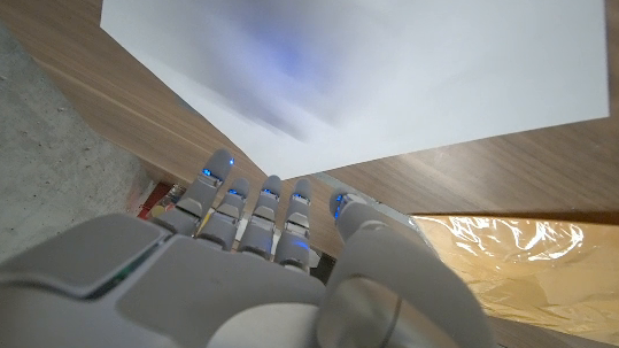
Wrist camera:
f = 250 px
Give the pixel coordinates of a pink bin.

No pink bin in view.

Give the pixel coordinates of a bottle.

No bottle in this image.

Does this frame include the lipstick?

No.

